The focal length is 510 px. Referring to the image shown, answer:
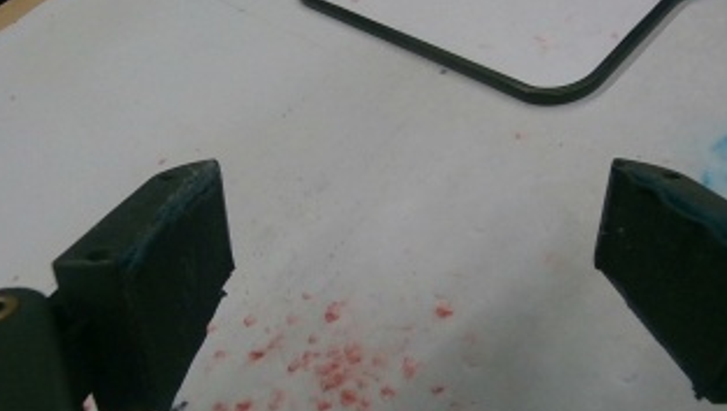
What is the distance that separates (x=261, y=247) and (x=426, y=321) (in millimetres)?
62

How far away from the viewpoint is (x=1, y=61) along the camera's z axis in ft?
0.988

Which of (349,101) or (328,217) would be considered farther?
(349,101)

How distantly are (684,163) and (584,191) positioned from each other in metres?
0.029

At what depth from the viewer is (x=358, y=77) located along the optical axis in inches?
8.00

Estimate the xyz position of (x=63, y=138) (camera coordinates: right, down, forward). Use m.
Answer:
(-0.137, -0.031, 0.238)

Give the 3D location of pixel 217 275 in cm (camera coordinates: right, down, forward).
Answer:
(-2.9, 1.4, 10.2)

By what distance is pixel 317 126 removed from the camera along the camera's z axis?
0.636ft

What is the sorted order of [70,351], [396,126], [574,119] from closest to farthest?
[70,351] < [574,119] < [396,126]

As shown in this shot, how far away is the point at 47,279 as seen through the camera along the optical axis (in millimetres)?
188

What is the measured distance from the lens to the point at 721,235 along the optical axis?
0.229ft

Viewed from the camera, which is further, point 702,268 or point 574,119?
point 574,119

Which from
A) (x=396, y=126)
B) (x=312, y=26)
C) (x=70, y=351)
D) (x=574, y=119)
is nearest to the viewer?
(x=70, y=351)

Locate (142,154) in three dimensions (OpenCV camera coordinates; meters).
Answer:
(-0.092, -0.021, 0.215)

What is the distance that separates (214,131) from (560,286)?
0.483ft

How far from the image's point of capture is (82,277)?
7.1 cm

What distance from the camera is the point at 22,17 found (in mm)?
328

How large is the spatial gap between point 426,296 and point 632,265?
63 mm

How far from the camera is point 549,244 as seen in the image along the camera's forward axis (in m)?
0.139

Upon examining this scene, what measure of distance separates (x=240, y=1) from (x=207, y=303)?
211mm

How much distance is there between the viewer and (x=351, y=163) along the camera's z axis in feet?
0.584

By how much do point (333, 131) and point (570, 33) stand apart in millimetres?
92

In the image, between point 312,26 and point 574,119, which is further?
point 312,26
